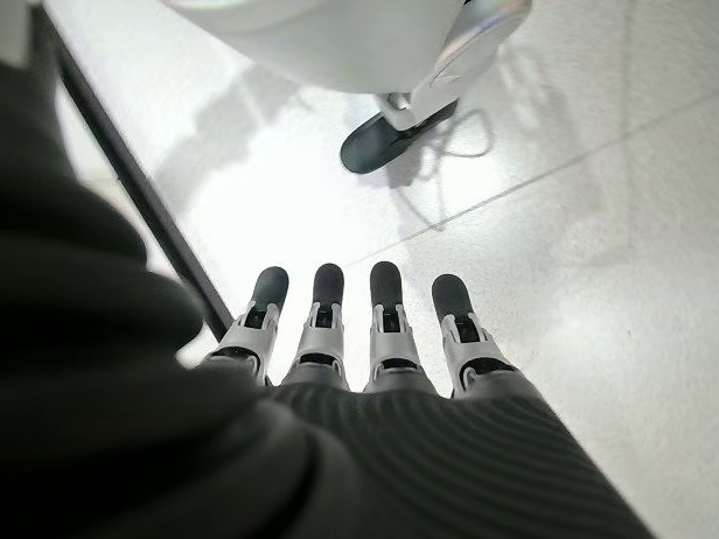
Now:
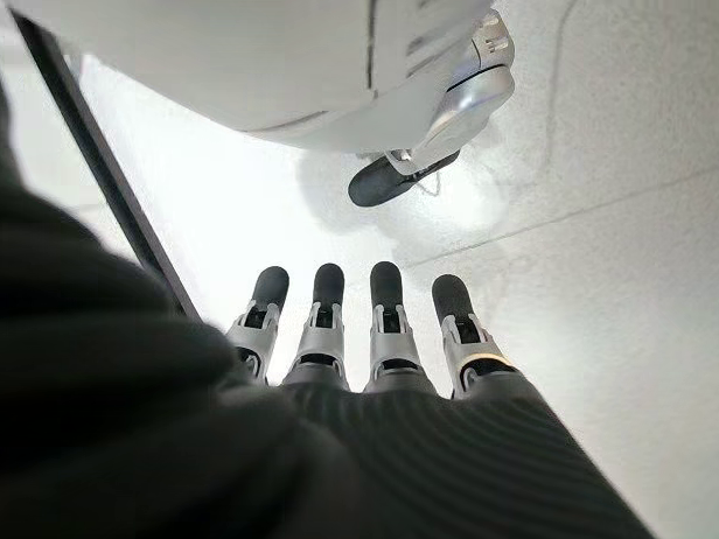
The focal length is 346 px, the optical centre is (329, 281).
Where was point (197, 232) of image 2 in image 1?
[216, 202]
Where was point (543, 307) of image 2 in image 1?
[627, 235]
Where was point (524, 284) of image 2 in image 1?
[601, 209]
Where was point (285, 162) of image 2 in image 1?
[304, 107]
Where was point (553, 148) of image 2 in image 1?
[619, 37]
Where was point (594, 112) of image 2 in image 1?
out of view
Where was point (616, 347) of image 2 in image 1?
out of view
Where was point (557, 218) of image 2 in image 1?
[634, 122]
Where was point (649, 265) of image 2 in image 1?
out of view
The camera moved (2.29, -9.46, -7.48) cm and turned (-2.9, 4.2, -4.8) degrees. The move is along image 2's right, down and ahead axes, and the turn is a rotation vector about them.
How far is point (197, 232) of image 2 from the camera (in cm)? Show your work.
Same point in image 1: (216, 202)
Lens distortion: small
Corrected for the turn = (216, 202) rotated by (2.9, -4.2, 4.8) degrees = (194, 170)
Shift in y = 170 - 232 = -62 px
Pixels from centre = 170 - 281 = -111 px
Depth = (focal length * move down - pixels from centre * move ahead) / shift = (346 * (-9.46) - (-111) * (-7.48)) / (-62) = (-3273.16 - 830.28) / (-62) = -4103.44 / (-62) = 66.2 cm
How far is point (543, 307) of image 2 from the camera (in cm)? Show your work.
Same point in image 1: (627, 235)
Lens distortion: small
Corrected for the turn = (627, 235) rotated by (2.9, -4.2, 4.8) degrees = (590, 243)
Shift in y = 243 - 307 = -64 px
Pixels from centre = 243 - 281 = -38 px
Depth = (focal length * move down - pixels from centre * move ahead) / shift = (346 * (-9.46) - (-38) * (-7.48)) / (-64) = (-3273.16 - 284.24) / (-64) = -3557.4 / (-64) = 55.6 cm
